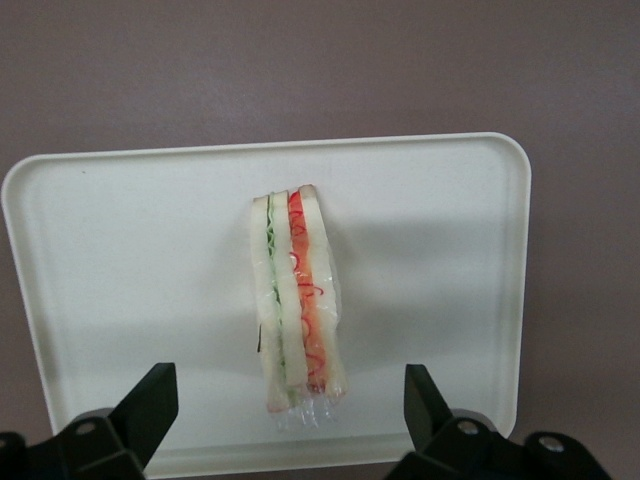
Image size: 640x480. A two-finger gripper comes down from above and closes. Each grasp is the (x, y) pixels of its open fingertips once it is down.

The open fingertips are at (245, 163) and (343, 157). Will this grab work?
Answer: No

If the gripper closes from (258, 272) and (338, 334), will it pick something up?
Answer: No

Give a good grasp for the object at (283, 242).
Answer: [[239, 295], [351, 277]]

